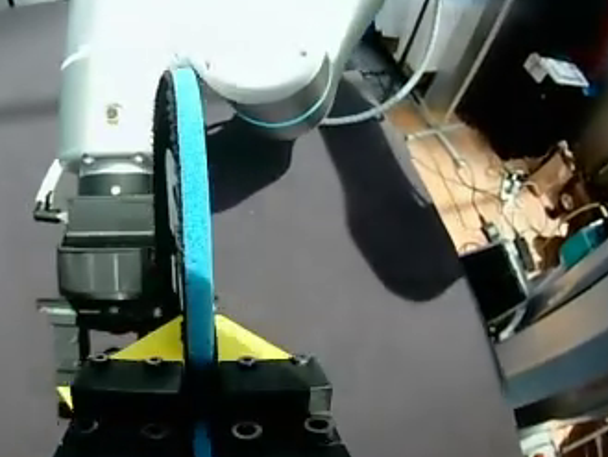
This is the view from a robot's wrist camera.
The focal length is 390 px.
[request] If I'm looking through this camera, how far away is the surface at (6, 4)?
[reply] ~149.1cm
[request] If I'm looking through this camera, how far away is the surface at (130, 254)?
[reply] ~19.4cm
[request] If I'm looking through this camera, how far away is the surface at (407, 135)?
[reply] ~177.5cm
